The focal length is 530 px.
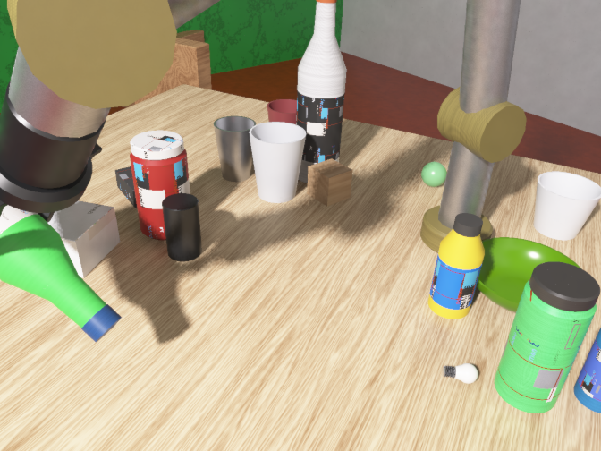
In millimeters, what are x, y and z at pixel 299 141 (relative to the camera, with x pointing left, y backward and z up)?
(2, -792, 124)

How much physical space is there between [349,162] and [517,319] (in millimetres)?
546

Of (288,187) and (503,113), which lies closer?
(503,113)

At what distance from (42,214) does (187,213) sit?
0.203 metres

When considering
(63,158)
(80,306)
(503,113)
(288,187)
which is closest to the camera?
(63,158)

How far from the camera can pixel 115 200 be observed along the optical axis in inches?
32.77

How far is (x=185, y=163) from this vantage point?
2.328 feet

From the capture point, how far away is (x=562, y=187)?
32.02 inches

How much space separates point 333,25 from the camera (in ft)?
2.601

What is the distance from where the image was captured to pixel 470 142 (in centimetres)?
65.0

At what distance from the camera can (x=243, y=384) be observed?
536 millimetres

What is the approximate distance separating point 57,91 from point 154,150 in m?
0.408

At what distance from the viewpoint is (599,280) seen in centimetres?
70.3

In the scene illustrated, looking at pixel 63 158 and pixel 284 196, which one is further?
pixel 284 196

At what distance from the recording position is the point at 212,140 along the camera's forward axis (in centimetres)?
104.3

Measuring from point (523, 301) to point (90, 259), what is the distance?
1.662ft

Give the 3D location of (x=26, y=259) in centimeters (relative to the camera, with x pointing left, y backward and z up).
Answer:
(22.7, -45.0, -2.9)

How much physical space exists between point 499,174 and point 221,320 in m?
0.607

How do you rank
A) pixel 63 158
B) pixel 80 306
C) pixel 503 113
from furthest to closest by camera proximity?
1. pixel 503 113
2. pixel 80 306
3. pixel 63 158

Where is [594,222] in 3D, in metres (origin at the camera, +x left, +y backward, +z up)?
(-0.466, -0.832, 0.005)

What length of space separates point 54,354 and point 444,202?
1.680 feet

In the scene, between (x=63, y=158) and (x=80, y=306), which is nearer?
(x=63, y=158)

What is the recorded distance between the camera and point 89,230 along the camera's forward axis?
665 millimetres
